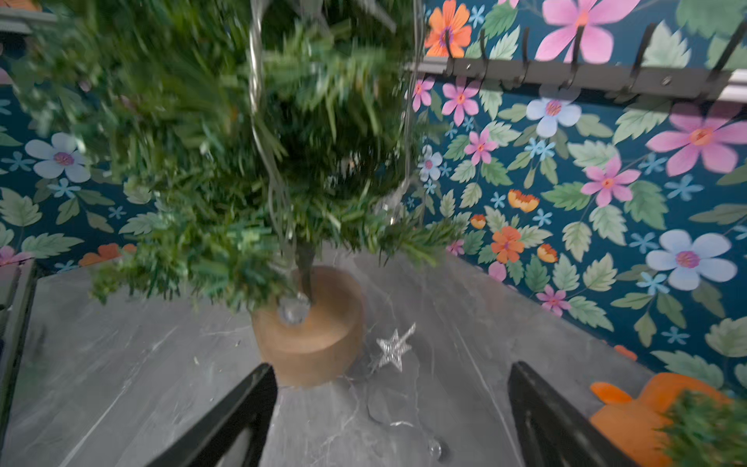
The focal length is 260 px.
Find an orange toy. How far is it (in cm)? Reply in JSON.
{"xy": [628, 420], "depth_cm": 29.9}
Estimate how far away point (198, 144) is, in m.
0.137
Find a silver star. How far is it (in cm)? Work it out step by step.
Location: (395, 346)
Edge pixels: (377, 341), (411, 348)
Apparent size = √((411 − 377)² + (348 − 341)²) = 35 px
True size ≈ 5.7 cm
Depth = focal length × true size / apparent size = 260 × 5.7 / 35 = 42.3 cm
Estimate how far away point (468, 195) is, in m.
0.626
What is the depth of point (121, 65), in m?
0.120
